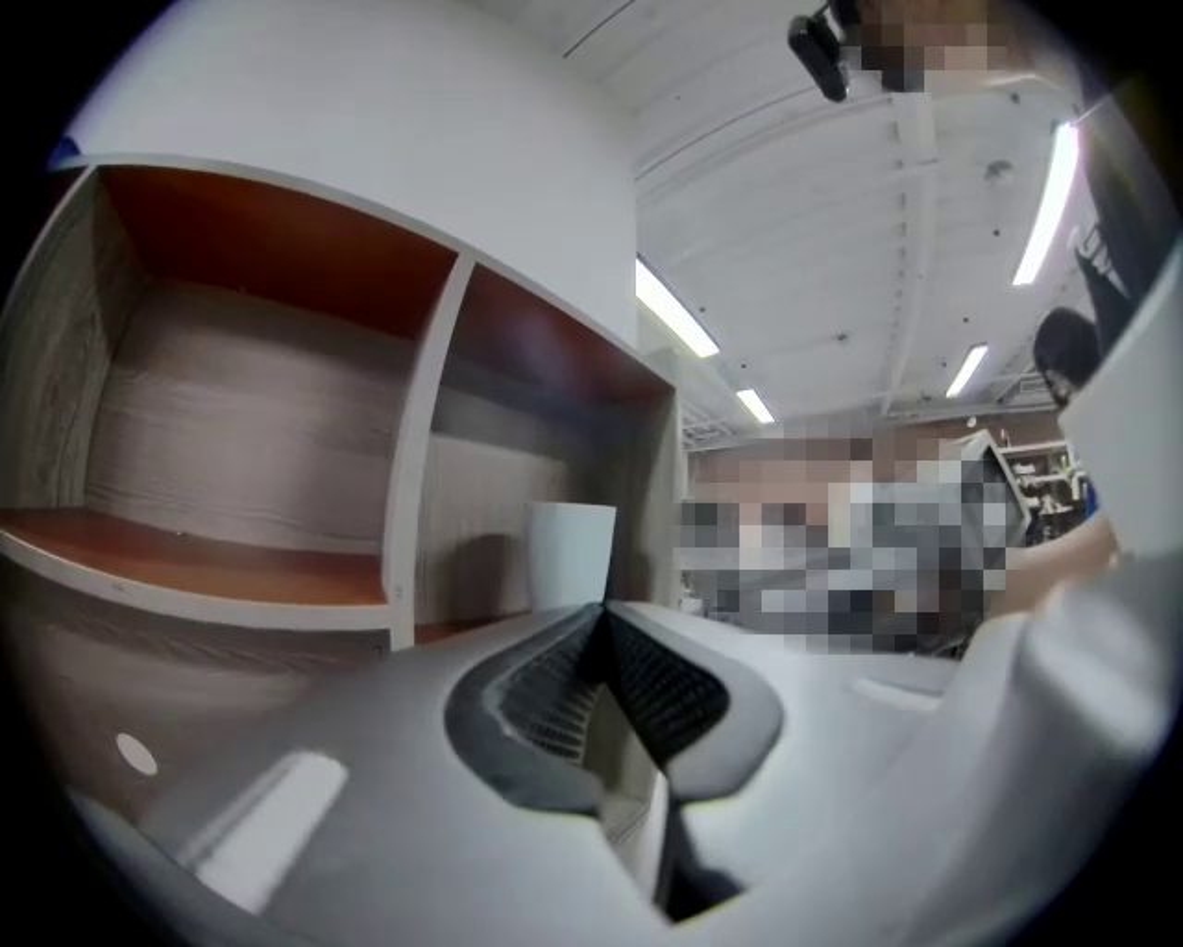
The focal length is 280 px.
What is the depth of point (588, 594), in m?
0.212
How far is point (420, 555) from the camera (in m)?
0.224
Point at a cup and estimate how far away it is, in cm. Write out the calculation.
Location: (572, 553)
Edges: (528, 556), (609, 560)
Span in the image = √((609 - 528)² + (560 - 556)²) = 81 px
Actual span ≈ 6.6 cm
Distance from the camera = focal length × actual span / span in the image = 280 × 6.6 / 81 = 22.8 cm
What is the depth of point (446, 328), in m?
0.135
